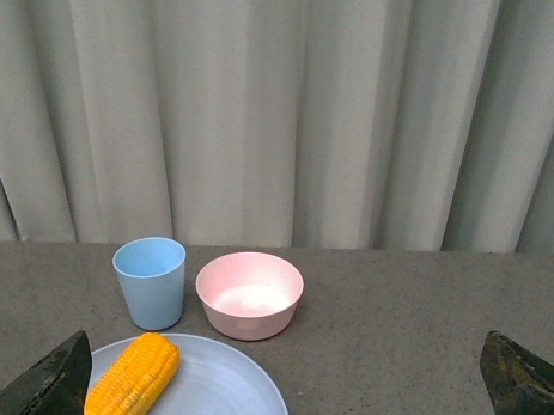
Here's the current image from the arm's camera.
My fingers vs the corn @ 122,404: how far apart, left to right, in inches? From here, 4.0 inches left.
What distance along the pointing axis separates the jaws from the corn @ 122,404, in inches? That'd be 7.4 inches.
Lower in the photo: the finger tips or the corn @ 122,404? In the photo, the corn @ 122,404 appears lower than the finger tips.
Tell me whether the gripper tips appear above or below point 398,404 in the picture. In the picture, the gripper tips are above point 398,404.
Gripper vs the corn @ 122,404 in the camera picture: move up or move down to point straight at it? Shift down.
